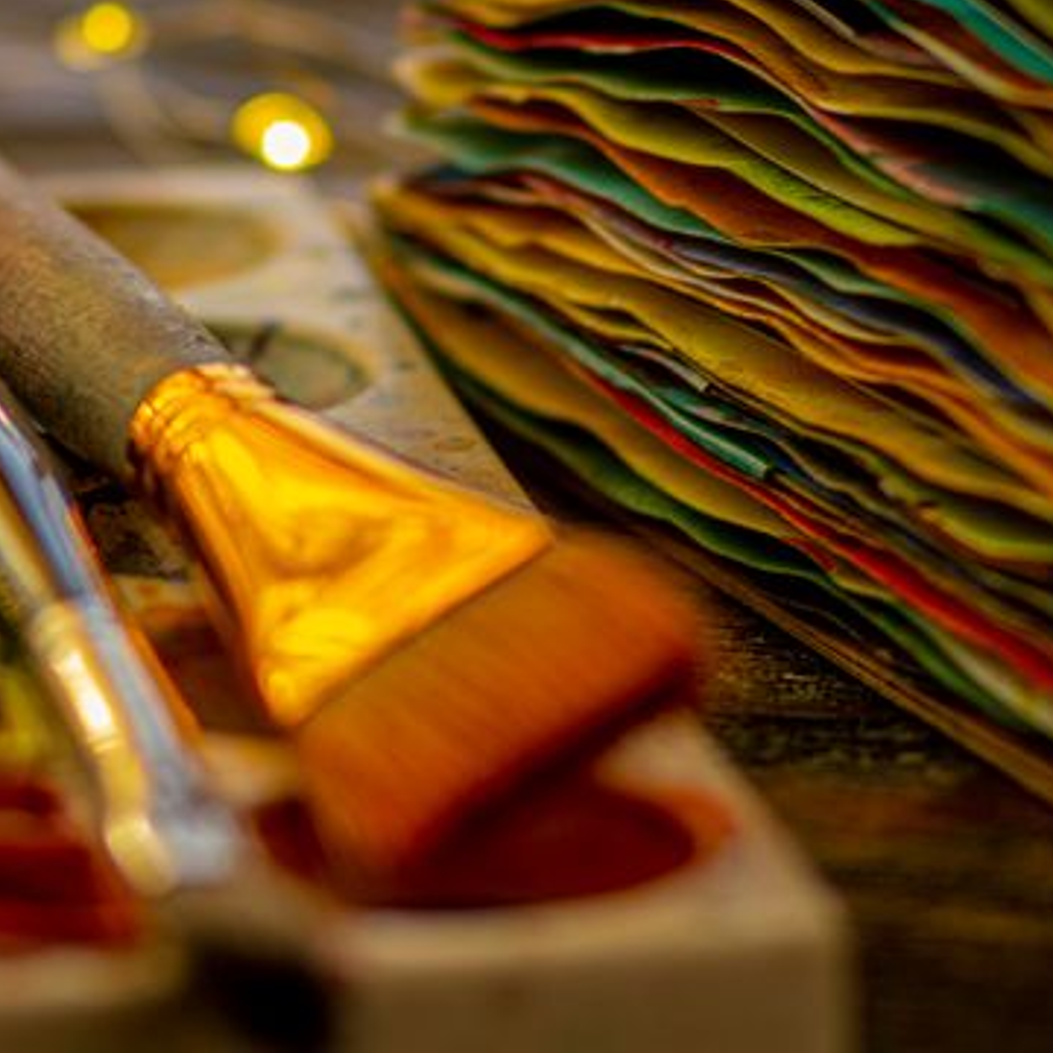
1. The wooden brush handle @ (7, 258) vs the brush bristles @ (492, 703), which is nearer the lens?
brush bristles
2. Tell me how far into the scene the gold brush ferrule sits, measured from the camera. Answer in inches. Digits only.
12.2
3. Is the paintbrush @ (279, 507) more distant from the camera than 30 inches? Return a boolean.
False
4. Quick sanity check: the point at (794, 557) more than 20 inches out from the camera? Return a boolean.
False
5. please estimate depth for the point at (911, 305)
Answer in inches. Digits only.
13.0
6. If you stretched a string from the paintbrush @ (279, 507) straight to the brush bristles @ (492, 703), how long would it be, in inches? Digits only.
1.3
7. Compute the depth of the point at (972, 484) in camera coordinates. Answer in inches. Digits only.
12.6
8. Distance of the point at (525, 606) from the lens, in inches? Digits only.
11.6
